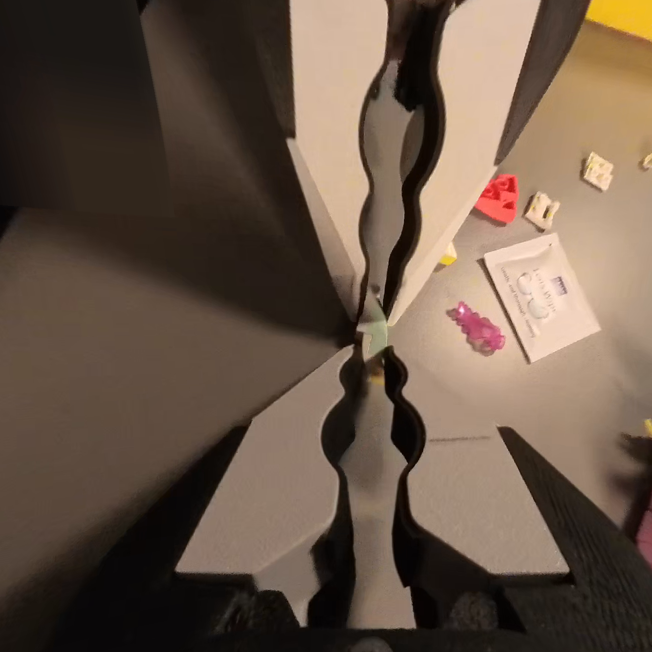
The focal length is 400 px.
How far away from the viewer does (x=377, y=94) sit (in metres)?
0.207

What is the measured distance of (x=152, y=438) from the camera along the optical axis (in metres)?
0.132

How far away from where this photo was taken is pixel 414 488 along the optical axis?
0.073 m

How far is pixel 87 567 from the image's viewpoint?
0.379ft

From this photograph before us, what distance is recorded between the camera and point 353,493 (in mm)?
137

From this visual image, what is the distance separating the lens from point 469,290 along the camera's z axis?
180mm

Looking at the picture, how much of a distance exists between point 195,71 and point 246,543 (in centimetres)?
18.7

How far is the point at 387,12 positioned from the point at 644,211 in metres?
0.209

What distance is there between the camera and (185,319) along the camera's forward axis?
0.149 metres

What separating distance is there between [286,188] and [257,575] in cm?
15.0

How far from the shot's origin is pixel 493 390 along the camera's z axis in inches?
6.49

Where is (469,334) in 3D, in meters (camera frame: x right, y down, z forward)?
(0.065, 0.005, 0.172)

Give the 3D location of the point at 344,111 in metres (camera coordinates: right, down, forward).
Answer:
(0.007, -0.058, 0.122)

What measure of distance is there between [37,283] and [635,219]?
0.289 metres

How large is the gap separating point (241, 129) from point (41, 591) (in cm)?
17.4

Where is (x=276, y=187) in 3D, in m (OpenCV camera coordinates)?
(-0.018, -0.053, 0.176)

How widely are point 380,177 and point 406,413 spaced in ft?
0.420

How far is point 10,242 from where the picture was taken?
0.480 ft
